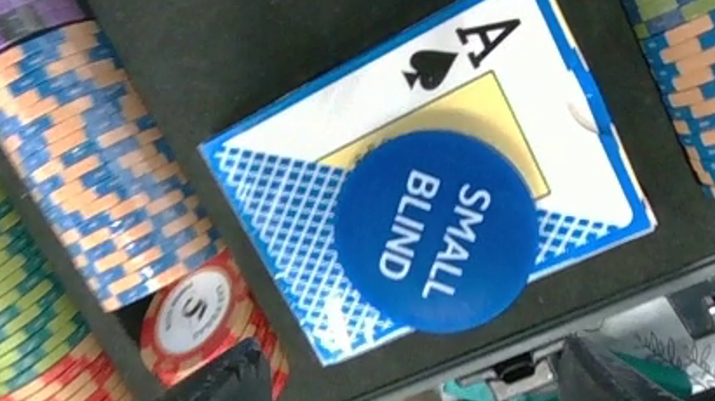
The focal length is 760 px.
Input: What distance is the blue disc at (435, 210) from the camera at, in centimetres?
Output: Seen from the camera, the blue disc at (435, 210) lies at a depth of 17.5 cm.
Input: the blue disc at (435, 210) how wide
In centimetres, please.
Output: The span of the blue disc at (435, 210) from edge to edge is 4.9 cm.
